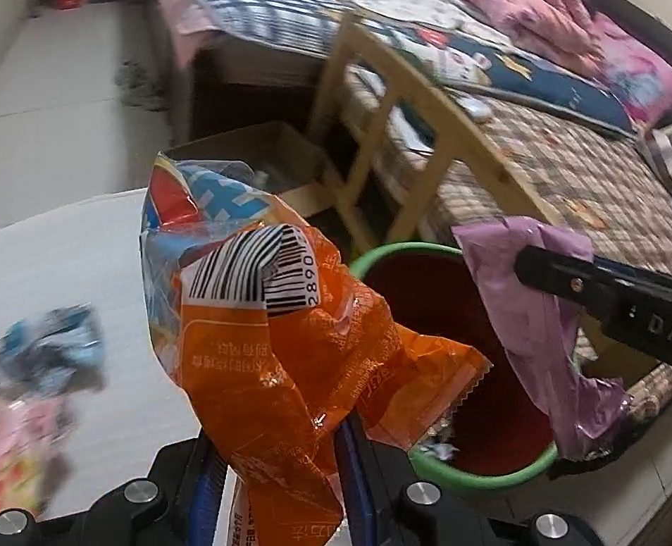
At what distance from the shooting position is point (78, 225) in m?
0.35

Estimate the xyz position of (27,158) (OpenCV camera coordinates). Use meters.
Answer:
(-0.886, -0.360, 1.004)

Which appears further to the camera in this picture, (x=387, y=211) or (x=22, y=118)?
(x=22, y=118)

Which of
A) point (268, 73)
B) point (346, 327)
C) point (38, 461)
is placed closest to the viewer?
point (346, 327)

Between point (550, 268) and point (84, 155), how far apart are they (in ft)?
4.12

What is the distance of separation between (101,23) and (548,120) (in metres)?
2.10

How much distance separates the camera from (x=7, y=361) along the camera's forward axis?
0.760 ft

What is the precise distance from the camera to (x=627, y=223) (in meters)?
0.84

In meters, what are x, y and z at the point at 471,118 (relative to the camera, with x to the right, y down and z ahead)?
(0.299, -0.335, 0.872)

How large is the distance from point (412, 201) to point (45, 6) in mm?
2645

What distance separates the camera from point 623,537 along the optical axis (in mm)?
778

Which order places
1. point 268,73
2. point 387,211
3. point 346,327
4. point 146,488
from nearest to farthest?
point 146,488 → point 346,327 → point 387,211 → point 268,73

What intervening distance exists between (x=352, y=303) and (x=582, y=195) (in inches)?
36.28

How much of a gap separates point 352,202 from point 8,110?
4.194ft

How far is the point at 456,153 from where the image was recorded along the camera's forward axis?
22.04 inches

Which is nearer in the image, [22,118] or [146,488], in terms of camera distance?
[146,488]

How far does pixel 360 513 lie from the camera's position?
0.244 ft

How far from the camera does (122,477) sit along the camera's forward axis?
0.23 meters

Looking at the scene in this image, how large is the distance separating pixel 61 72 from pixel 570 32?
2.02 m

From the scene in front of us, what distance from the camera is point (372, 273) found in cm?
38.9

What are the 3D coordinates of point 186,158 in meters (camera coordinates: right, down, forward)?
(-0.286, -0.227, 0.794)

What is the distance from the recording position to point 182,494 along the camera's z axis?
73 mm

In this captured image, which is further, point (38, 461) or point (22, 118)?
point (22, 118)
